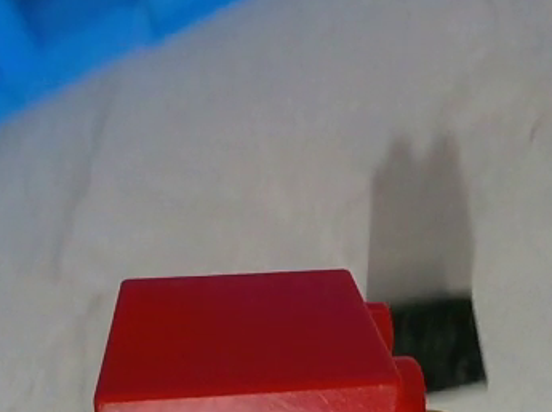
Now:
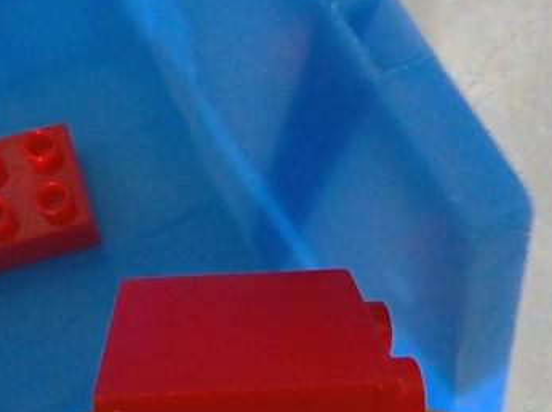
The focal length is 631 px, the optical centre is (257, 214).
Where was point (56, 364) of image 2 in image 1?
out of view
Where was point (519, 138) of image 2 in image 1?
out of view
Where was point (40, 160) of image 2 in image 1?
out of view
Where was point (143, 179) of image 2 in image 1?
out of view
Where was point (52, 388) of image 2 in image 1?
out of view
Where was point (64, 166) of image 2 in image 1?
out of view
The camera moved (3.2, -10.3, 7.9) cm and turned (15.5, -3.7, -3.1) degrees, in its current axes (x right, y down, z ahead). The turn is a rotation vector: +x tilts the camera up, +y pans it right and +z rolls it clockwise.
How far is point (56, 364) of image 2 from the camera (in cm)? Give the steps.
Same point in image 1: out of view, so can't triangulate
Depth by eye ~ 17.4 cm
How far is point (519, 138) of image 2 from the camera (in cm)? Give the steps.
Same point in image 1: out of view, so can't triangulate
Depth by eye ~ 21.3 cm
